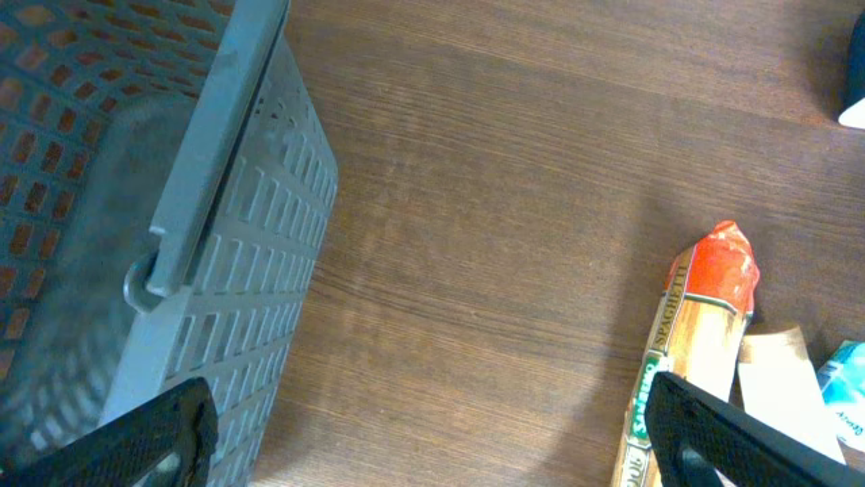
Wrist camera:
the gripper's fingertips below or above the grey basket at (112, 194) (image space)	below
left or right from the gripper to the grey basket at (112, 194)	left
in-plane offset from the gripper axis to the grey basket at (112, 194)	left by 30.6 centimeters, down by 6.6 centimeters
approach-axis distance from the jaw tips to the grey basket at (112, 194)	32.1 centimeters
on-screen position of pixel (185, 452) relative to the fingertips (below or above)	below
